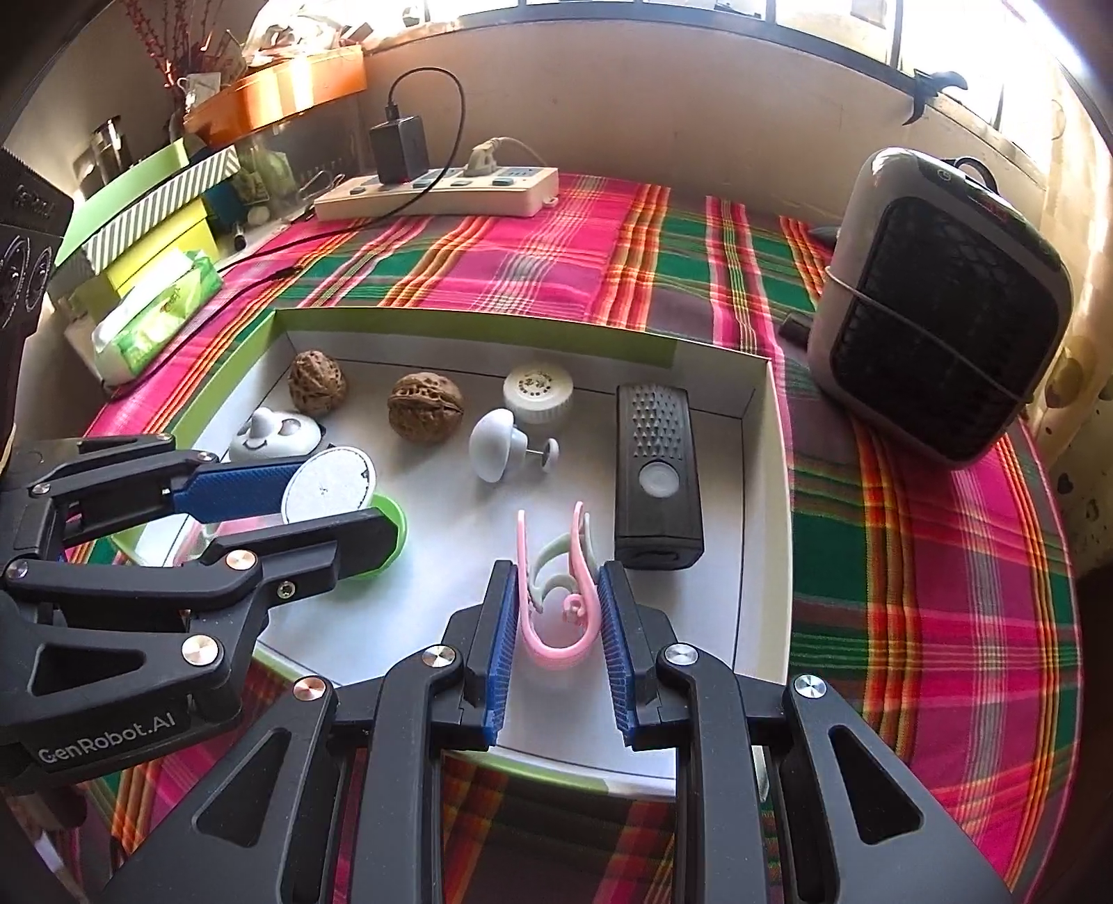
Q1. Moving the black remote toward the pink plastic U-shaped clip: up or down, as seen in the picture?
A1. down

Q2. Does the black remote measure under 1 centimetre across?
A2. no

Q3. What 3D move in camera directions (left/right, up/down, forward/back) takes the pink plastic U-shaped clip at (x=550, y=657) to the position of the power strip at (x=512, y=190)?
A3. 3.2 centimetres to the left / 27.0 centimetres up / 18.6 centimetres forward

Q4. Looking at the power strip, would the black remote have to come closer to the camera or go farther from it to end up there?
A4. farther

